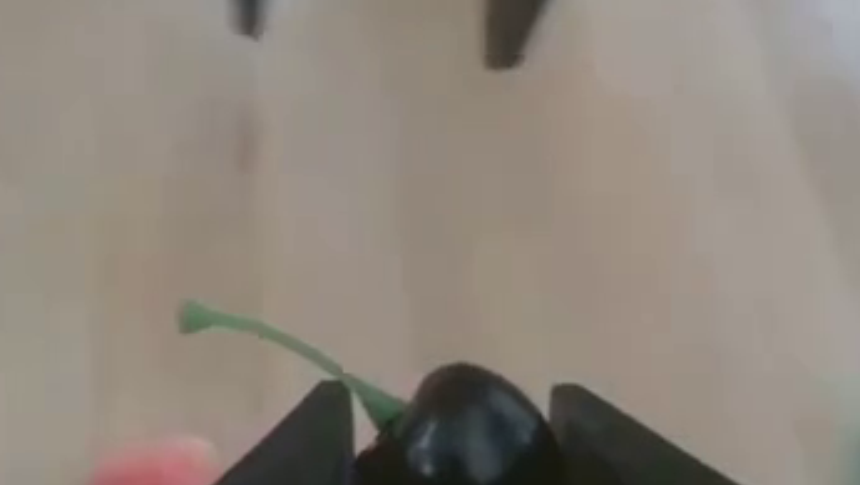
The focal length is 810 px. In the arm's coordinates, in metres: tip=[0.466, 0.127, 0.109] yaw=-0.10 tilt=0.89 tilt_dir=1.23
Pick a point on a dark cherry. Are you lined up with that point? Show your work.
Dark cherry: pixel (458, 468)
Going straight down, the gripper lands at: (461, 438)
Error right in the picture ~ -0.005 m
Error up in the picture ~ -0.009 m
Picture right, in the arm's axes = (cos(yaw), sin(yaw)) = (cos(-0.10), sin(-0.10)) = (0.995, -0.100)
Picture up, in the arm's axes = (-sin(yaw), cos(yaw)) = (0.100, 0.995)
Move = error right * picture right + error up * picture up = -0.005 * (0.995, -0.100) + (-0.009) * (0.100, 0.995) = (-0.006, -0.008) m
New position = tip + move = (0.466, 0.127) + (-0.006, -0.008) = (0.460, 0.119) m
Length of the move = sqrt((-0.006)**2 + (-0.008)**2) = 0.010 m
Lined up (within 0.02 m)? 0.010 < 0.02, so yes
